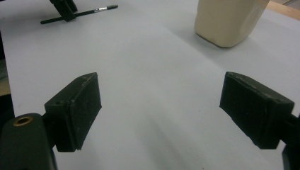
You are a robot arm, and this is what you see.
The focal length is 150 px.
(1) Could you estimate how far the brush at column 90, row 11 is from the camera (cm)?
Solution: 35.5 cm
(2) Quick sanity check: the cup at column 226, row 21 more than 40 cm out from the camera?
Solution: no
(3) What depth would a depth sensor at the camera report for the spot at pixel column 110, row 115 (cm)?
Solution: 18.6 cm
(4) The spot at pixel column 296, row 96 is how far from the camera (cm)?
Solution: 19.2 cm
